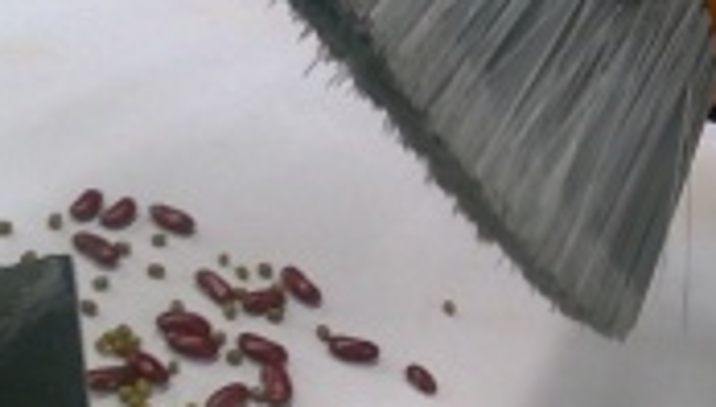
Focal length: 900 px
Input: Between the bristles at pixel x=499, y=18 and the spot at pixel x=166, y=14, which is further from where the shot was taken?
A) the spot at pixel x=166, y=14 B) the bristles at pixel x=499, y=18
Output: A) the spot at pixel x=166, y=14
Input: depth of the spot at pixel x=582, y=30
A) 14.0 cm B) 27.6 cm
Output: A) 14.0 cm
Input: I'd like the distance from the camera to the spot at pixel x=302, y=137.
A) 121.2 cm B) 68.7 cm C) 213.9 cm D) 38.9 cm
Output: D) 38.9 cm
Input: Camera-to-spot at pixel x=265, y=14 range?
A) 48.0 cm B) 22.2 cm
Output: A) 48.0 cm
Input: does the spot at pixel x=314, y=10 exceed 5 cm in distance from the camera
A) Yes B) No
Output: A) Yes
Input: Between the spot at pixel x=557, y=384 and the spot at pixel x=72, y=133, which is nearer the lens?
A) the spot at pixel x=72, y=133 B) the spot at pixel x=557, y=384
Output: B) the spot at pixel x=557, y=384
